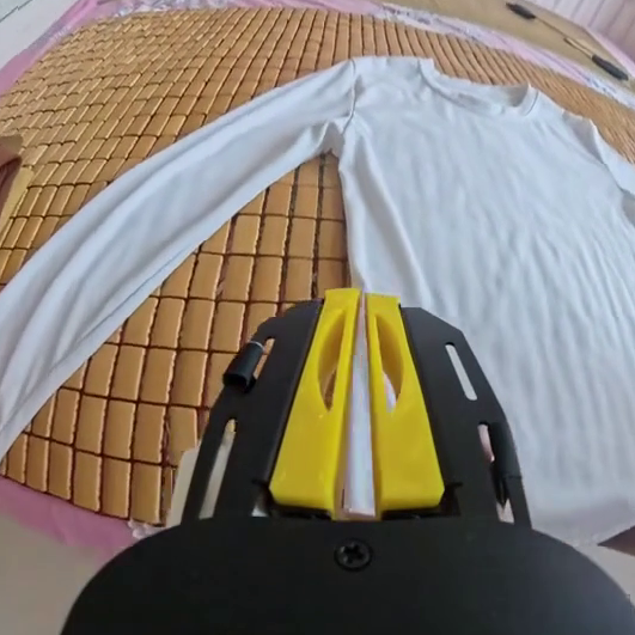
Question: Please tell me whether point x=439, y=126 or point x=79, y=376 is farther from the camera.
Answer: Point x=439, y=126.

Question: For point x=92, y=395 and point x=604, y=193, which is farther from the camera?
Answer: Point x=604, y=193.

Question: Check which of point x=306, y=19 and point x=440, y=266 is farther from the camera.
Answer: Point x=306, y=19.

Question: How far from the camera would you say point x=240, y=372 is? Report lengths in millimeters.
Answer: 87 mm.

